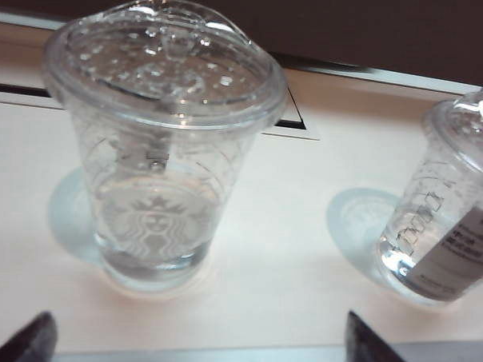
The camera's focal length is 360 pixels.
**Question:** Going 0.05 m along the direction the fingers point: short of the cup seen at <430, 244> still? Format: JSON
**Answer:** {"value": true}

**Question:** Horizontally speaking, is the cup seen at <430, 244> right of the tool tip? Format: JSON
**Answer:** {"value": true}

